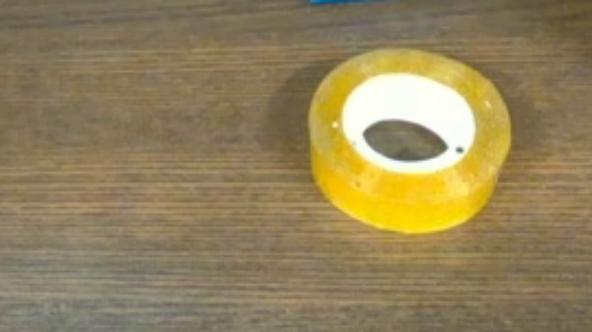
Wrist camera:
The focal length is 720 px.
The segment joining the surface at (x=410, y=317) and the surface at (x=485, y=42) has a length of 0.101 m.
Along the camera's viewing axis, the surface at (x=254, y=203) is 0.217 m out.
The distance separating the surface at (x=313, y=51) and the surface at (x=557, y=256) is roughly 0.103 m.
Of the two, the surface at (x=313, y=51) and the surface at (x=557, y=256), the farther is the surface at (x=313, y=51).
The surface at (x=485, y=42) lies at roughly 0.244 m from the camera.
